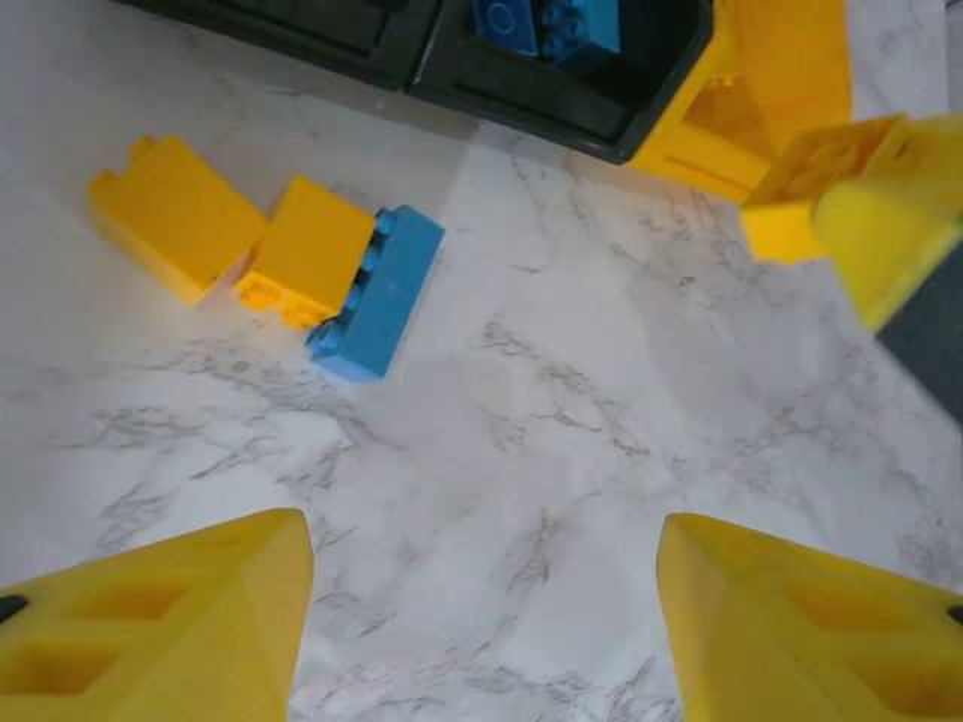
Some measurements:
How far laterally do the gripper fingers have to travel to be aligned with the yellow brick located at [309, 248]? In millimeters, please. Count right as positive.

-60

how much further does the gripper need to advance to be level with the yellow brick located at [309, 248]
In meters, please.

0.119

